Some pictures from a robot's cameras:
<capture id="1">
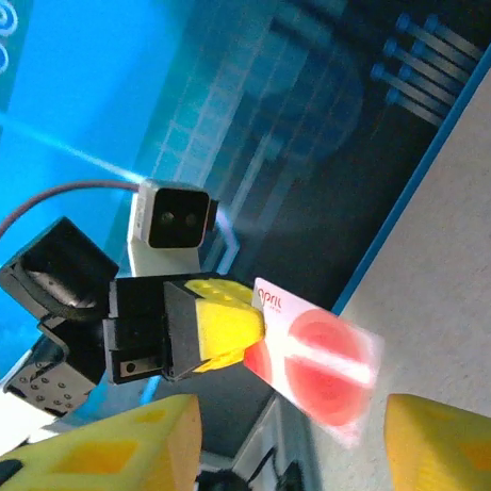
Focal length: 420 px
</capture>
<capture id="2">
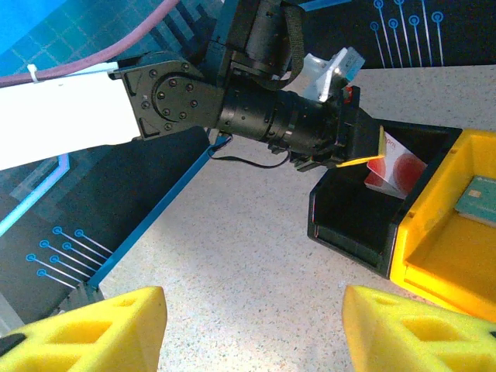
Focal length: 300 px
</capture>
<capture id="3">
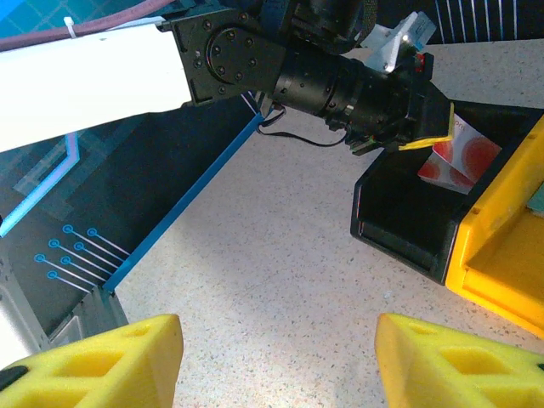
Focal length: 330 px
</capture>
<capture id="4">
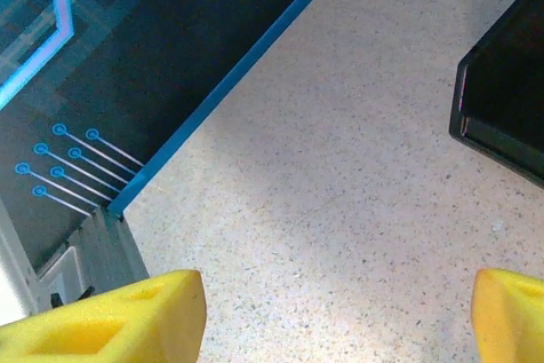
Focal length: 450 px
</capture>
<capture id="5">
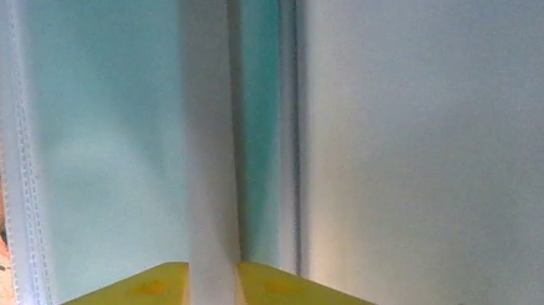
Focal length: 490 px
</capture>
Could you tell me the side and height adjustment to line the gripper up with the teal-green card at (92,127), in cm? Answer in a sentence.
Getting the TCP in line with the teal-green card at (92,127) takes 2.6 cm to the left and 2.2 cm up.
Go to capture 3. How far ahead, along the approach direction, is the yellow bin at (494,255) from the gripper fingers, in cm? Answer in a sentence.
Measured along the approach axis, the fingertips are short of the yellow bin at (494,255) by 19.8 cm.
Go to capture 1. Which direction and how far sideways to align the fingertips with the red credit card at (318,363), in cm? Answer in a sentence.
In the left-right direction, the red credit card at (318,363) is displaced from the claw by 1.4 cm to the right.
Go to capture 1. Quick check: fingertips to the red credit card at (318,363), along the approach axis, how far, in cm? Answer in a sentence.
Along the gripper's pointing direction, the red credit card at (318,363) lies ahead of the fingertips by 8.6 cm.
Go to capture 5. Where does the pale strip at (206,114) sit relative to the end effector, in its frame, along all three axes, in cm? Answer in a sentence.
For the jaws to reach the pale strip at (206,114), they need to travel 0.1 cm to the left, 3.0 cm up and 1.4 cm forward.
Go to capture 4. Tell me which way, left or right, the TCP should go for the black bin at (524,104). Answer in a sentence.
Measured against the claw, the black bin at (524,104) lies right.
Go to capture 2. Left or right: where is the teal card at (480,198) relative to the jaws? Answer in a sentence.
Relative to the end effector, the teal card at (480,198) falls on the right.
